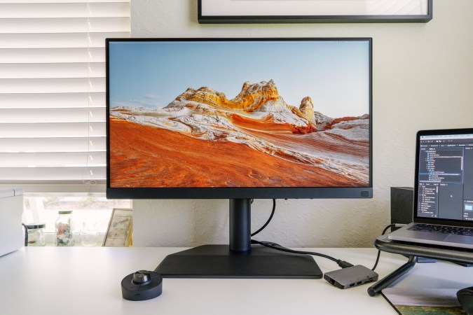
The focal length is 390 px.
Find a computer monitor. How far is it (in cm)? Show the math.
Pixel: (239, 132)
Endpoints: (106, 132), (369, 132)
Size in the image = 369 - 106 = 263 px
Real size ≈ 61.1 cm
Depth = focal length × real size / size in the image = 390 × 61.1 / 263 = 90.6 cm
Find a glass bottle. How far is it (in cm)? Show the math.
Pixel: (64, 229)
Endpoints: (64, 211), (64, 246)
Size in the image = 246 - 211 = 35 px
Real size ≈ 10.0 cm
Depth = focal length × real size / size in the image = 390 × 10.0 / 35 = 111.4 cm
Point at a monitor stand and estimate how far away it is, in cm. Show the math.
Pixel: (237, 256)
Endpoints: (167, 256), (313, 259)
Size in the image = √((313 - 167)² + (259 - 256)²) = 146 px
Real size ≈ 32.9 cm
Depth = focal length × real size / size in the image = 390 × 32.9 / 146 = 87.9 cm
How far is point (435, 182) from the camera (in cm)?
84.4
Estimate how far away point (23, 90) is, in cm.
115.5
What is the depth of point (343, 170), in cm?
89.8
